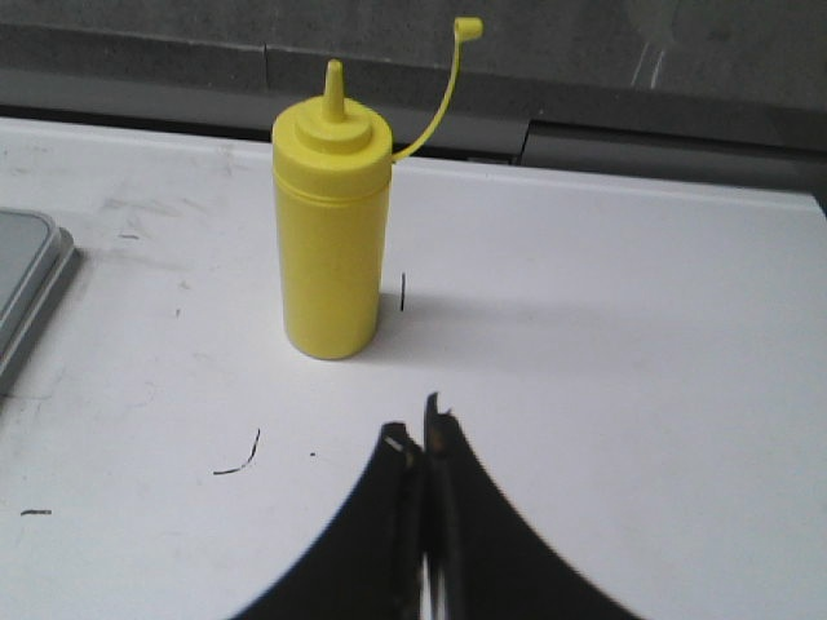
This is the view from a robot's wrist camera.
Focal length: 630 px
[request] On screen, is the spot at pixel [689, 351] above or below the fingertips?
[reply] Above
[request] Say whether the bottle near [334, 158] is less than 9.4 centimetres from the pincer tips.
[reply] No
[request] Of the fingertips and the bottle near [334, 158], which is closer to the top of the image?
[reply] The bottle near [334, 158]
